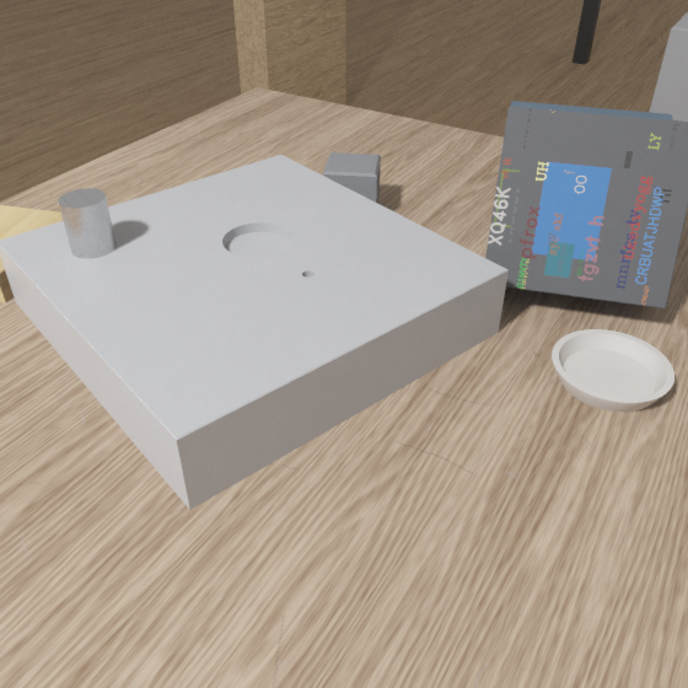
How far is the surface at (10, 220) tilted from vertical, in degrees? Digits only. 90
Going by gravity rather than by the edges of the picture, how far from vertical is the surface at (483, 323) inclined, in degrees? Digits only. 0
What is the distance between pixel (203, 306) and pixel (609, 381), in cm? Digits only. 19.3
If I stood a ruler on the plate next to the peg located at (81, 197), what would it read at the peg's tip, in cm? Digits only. 2.8
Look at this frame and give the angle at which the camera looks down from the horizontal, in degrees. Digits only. 37
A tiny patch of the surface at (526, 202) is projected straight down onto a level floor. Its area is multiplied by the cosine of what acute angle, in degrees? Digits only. 66
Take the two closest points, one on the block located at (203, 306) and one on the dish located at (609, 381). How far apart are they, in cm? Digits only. 3.2
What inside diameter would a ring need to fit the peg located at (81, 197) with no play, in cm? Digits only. 2.2
